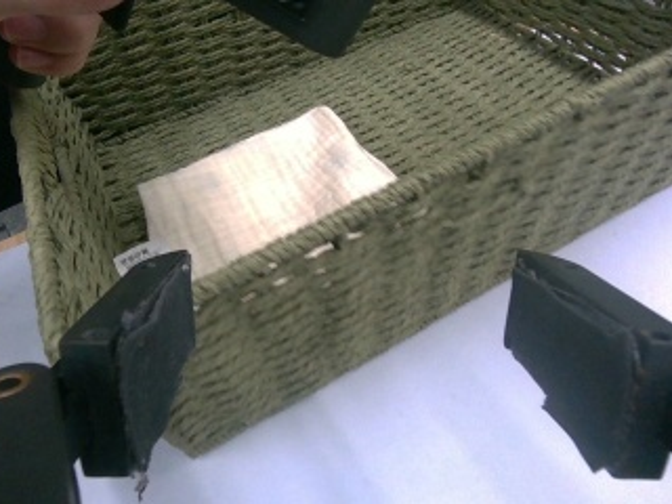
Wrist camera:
1. Distance from the spot at 282,355 to the spot at 433,339?
Options: 59 millimeters | 95 millimeters | 153 millimeters | 247 millimeters
95 millimeters
2. which is deeper the spot at 246,131 or the basket near 454,221
Options: the basket near 454,221 | the spot at 246,131
the spot at 246,131
3. So how far away from us is the spot at 433,339 in this picture?
Options: 143 millimeters | 85 millimeters | 241 millimeters
241 millimeters
